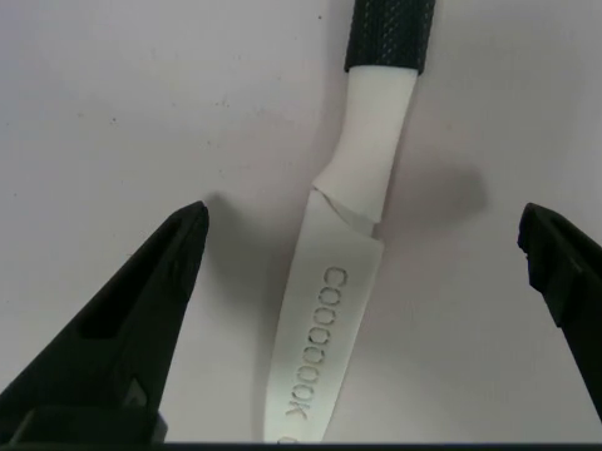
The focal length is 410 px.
pixel x=440, y=224 depth value ... 13.2 centimetres.
pixel x=390, y=363 z distance from camera ... 14.6 centimetres.
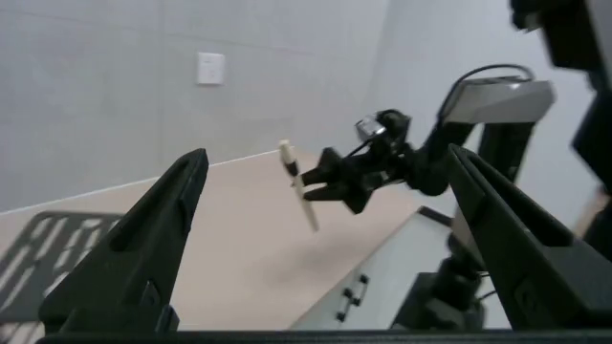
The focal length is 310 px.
pixel x=227, y=157 depth value ... 99.4 centimetres.
pixel x=404, y=93 z distance from camera ... 186.7 centimetres.
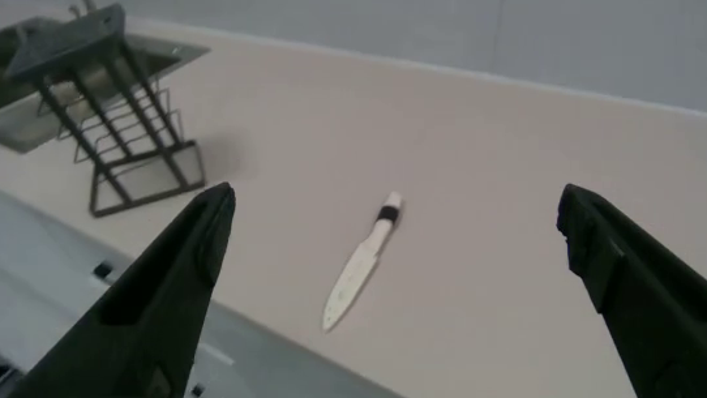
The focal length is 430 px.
pixel x=518, y=33 depth value ... 62.5 centimetres.
pixel x=485, y=50 z distance from camera ... 66.6 centimetres.
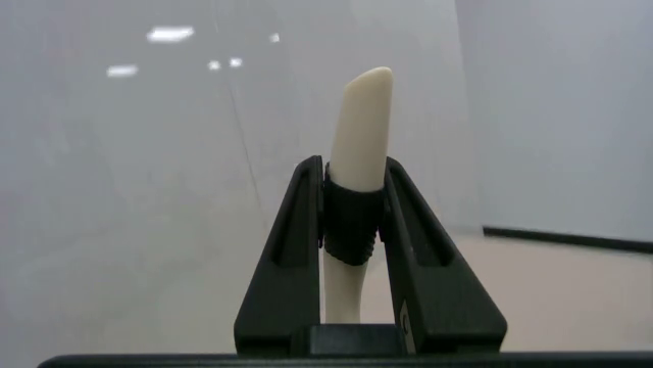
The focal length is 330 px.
pixel x=548, y=285 depth value ... 68.4 centimetres.
pixel x=409, y=301 z distance from camera ... 7.2 centimetres.
